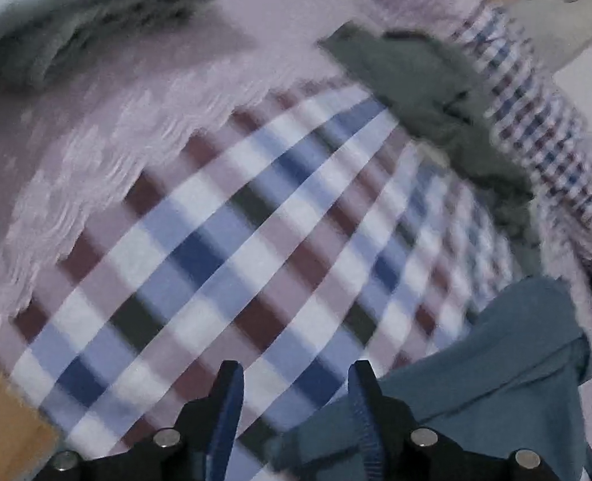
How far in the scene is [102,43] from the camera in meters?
0.197

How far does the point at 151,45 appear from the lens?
8.74 inches

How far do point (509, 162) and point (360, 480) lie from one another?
1.526 feet

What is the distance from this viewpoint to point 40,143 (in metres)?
0.162

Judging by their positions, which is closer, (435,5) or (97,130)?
(97,130)

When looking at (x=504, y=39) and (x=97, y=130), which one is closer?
(x=97, y=130)

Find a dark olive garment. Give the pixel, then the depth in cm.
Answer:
(436, 95), 40.7 cm

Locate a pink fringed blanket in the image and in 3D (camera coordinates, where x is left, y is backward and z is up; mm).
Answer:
(69,129), at (135, -173, 71)

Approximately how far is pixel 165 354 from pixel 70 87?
179mm

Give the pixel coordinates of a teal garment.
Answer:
[498, 381]

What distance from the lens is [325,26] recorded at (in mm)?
474

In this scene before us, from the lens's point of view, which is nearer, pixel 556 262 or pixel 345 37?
pixel 345 37

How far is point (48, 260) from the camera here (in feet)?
0.499

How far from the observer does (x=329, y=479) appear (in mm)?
173

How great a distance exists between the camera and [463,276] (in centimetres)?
30.6

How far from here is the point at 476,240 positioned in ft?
1.281

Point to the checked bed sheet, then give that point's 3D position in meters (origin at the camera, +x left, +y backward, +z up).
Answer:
(207, 256), at (0.048, -0.188, -0.008)

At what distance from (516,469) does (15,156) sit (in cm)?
25.6

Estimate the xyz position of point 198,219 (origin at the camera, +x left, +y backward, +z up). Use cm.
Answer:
(5.5, -19.2, 1.2)

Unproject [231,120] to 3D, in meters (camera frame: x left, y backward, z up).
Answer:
(0.043, -0.229, 0.082)

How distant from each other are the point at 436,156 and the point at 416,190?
121mm
